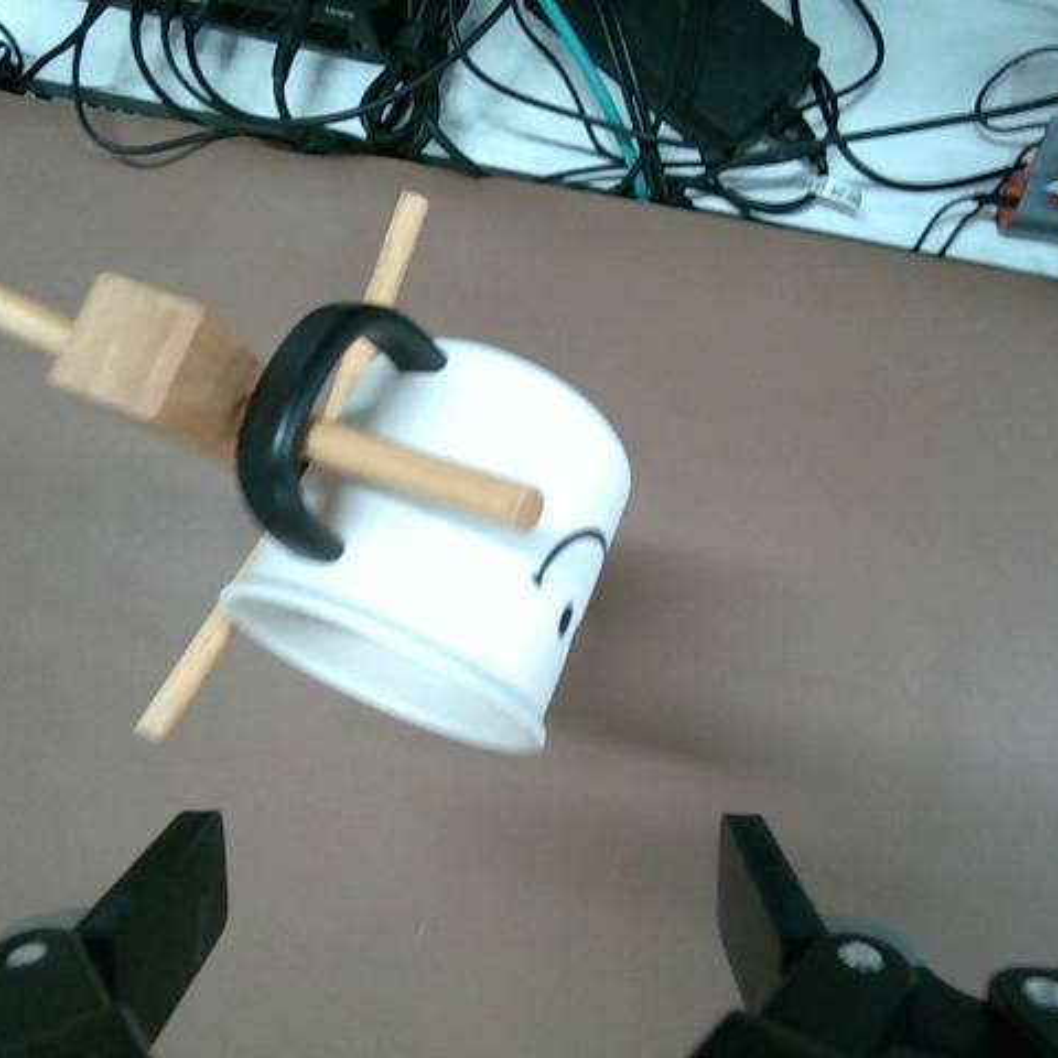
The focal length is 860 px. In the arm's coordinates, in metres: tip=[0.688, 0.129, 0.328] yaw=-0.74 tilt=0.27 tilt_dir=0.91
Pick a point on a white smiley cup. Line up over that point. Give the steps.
White smiley cup: at (446, 616)
Going straight down, the gripper lands at: (523, 749)
Offset right in the image ~ -0.008 m
Offset up in the image ~ 0.050 m
Image right, in the arm's axes = (cos(yaw), sin(yaw)) = (cos(-0.74), sin(-0.74)) = (0.738, -0.674)
Image up, in the arm's axes = (-sin(yaw), cos(yaw)) = (0.674, 0.738)
Move = offset right * image right + offset up * image up = -0.008 * (0.738, -0.674) + 0.050 * (0.674, 0.738) = (0.028, 0.042) m
New position = tip + move = (0.688, 0.129) + (0.028, 0.042) = (0.716, 0.171) m
Length of the move = sqrt(0.028**2 + 0.042**2) = 0.050 m
Lined up before moving (within 0.02 m)? 0.050 >= 0.02, so no
